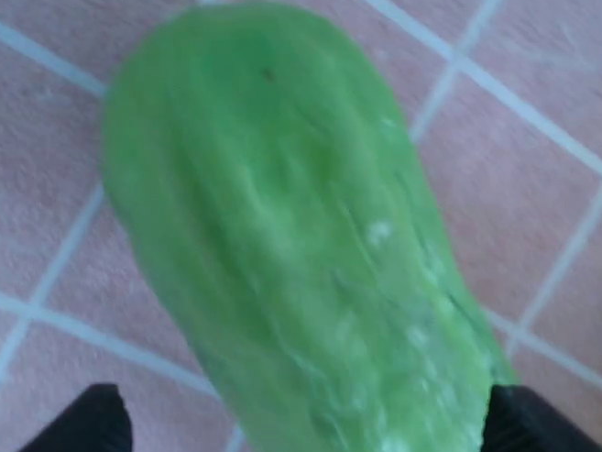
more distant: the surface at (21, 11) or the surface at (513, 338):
surface at (513, 338)
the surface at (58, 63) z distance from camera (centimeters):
13.9
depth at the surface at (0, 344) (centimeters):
14.7
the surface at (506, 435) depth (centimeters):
10.7
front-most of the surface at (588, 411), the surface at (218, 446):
surface at (218, 446)
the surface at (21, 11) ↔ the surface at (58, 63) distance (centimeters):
1.0
